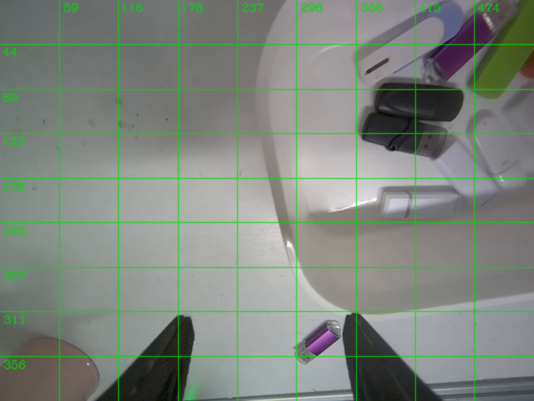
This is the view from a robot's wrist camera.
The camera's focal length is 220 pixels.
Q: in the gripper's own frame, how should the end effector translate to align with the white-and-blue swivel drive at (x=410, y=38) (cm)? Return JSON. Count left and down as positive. {"left_cm": -9, "down_cm": -11}
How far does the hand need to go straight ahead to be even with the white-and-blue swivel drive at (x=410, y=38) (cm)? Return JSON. {"result_cm": 11}
